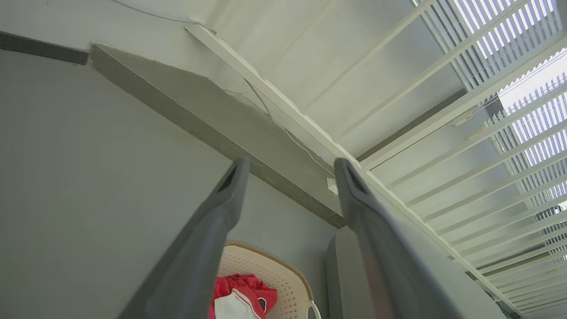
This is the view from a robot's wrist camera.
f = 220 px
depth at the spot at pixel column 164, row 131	0.626 metres.
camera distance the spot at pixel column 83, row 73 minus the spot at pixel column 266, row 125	-0.391 metres.
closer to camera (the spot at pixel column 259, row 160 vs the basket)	The basket.
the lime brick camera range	Not in this picture.
